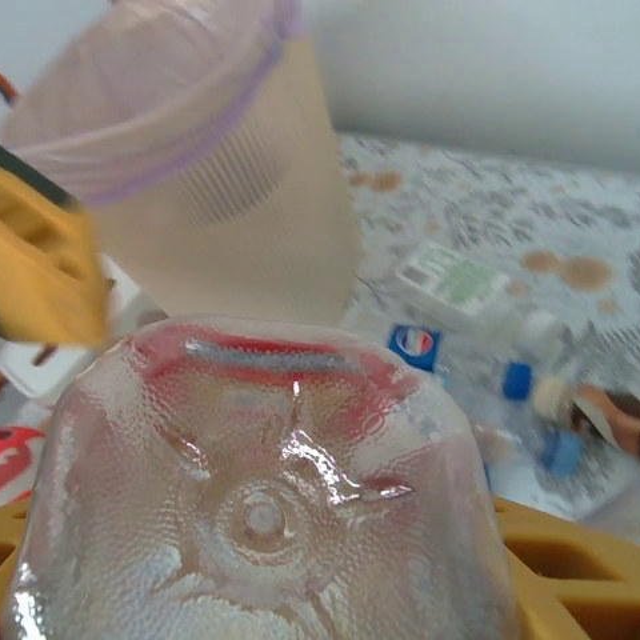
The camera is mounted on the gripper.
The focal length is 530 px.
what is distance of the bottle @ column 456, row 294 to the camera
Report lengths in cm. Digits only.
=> 47.2
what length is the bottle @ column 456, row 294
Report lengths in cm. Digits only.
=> 15.4
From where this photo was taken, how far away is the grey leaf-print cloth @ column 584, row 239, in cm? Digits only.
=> 50.0
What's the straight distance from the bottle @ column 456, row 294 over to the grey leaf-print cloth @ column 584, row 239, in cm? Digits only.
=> 14.8
